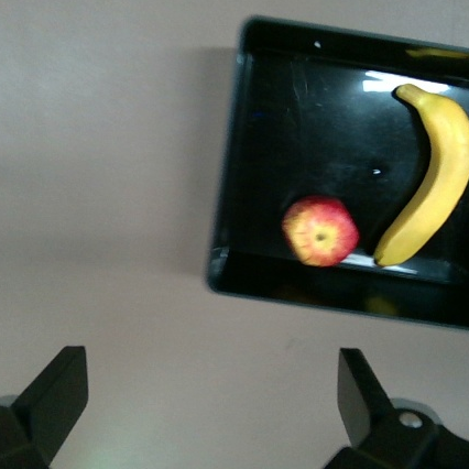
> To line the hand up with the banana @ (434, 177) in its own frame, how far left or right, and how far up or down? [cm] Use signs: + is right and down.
20, -7
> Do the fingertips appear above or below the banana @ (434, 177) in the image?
below
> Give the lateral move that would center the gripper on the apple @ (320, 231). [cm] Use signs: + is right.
9
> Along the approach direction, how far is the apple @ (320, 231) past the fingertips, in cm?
24
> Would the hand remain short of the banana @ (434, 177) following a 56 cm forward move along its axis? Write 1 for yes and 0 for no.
0
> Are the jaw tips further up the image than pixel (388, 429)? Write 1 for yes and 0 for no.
1
